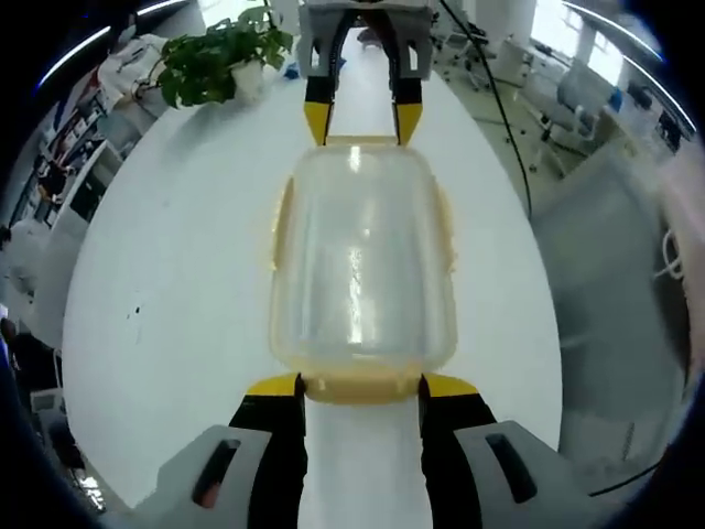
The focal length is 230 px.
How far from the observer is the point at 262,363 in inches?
8.31

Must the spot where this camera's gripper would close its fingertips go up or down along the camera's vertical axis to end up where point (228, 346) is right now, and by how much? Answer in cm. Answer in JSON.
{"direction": "down", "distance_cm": 4.0}

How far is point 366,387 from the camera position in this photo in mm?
111

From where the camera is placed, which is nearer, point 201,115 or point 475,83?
point 201,115

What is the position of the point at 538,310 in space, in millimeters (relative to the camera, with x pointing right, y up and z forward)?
(210, -53, 212)

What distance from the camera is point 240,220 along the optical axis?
287 mm

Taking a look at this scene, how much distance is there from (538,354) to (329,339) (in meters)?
0.229

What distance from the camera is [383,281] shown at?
0.662 ft

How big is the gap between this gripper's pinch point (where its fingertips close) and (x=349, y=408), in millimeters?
107

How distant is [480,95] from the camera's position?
177.2cm

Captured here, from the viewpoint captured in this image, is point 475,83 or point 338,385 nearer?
point 338,385

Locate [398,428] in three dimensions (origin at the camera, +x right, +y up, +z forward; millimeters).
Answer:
(36, -153, 179)

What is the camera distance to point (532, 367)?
187mm

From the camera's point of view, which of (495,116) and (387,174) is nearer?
(387,174)

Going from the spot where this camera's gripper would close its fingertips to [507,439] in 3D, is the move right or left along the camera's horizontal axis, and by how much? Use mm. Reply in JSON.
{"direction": "right", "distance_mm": 47}

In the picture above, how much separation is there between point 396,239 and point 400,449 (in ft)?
0.673

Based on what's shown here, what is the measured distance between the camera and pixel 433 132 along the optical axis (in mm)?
341

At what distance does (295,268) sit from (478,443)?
197mm

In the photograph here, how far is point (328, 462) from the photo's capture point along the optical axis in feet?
0.544

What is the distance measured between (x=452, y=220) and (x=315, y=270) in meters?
0.172

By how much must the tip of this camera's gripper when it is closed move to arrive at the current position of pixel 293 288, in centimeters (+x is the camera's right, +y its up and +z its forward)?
(-5.7, 3.0, 7.9)

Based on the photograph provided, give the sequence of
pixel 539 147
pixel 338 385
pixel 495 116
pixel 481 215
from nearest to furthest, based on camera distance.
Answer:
pixel 338 385 → pixel 481 215 → pixel 539 147 → pixel 495 116

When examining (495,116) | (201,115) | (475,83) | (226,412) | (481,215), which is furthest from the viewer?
(475,83)

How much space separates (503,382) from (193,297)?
0.379m

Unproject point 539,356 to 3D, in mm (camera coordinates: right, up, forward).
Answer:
(203, -103, 191)

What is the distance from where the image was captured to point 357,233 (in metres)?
0.224

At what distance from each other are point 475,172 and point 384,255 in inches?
8.47
